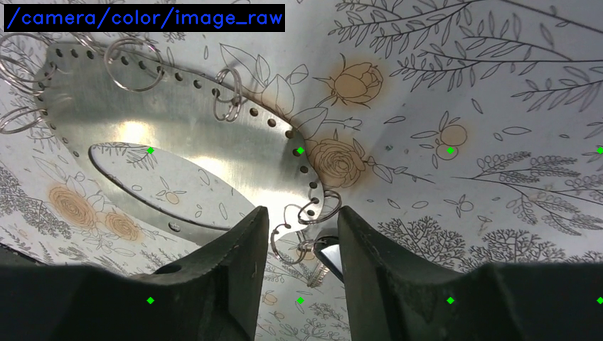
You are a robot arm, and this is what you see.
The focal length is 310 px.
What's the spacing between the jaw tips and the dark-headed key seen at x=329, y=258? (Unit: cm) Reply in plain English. approx 4.2 cm
